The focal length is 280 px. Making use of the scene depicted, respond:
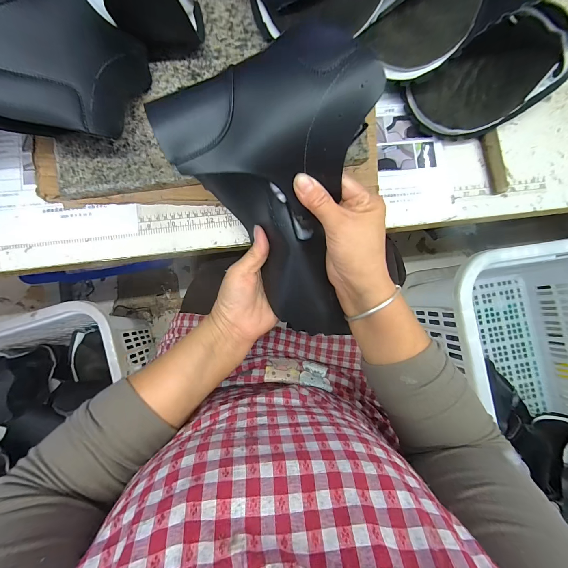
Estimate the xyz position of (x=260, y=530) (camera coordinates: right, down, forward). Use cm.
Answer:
(-1.4, 14.7, 17.1)

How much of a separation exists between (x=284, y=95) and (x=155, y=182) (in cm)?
21.1

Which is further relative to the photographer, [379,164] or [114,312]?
[114,312]

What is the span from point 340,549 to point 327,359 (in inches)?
11.21

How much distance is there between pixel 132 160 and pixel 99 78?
0.085 metres

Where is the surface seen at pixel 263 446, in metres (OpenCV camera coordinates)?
(-0.015, 0.122, 0.215)

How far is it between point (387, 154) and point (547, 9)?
22.2 cm

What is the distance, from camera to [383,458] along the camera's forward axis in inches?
8.45

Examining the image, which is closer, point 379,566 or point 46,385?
point 379,566

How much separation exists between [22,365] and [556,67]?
137.6cm

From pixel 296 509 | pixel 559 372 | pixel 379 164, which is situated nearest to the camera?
pixel 296 509

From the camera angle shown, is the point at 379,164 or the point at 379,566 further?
the point at 379,164

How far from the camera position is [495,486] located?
0.229 metres

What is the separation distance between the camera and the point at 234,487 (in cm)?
18.3

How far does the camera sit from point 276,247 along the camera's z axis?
310 mm

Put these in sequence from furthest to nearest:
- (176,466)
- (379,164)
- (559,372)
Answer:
(559,372)
(379,164)
(176,466)

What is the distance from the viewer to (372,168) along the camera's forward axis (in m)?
0.400

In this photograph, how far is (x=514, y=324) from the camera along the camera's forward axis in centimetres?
92.0

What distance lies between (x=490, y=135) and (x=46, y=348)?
122.5 centimetres

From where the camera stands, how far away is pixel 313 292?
317 millimetres

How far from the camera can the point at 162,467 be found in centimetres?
20.7

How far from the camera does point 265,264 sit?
0.324 meters

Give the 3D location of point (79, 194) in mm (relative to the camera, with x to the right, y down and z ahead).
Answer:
(-253, -111, 350)
